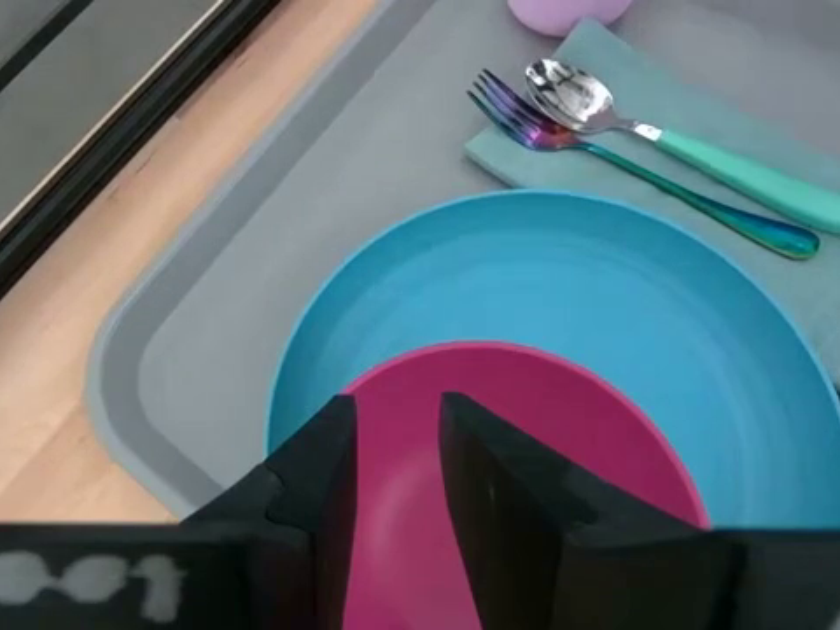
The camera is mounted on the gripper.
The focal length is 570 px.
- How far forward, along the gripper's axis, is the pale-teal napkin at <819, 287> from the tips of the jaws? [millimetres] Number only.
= 176
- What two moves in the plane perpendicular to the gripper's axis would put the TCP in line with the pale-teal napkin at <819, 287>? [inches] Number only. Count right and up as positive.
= (+8.9, -1.0)
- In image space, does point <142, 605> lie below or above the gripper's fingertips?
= below
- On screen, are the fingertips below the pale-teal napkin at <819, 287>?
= yes
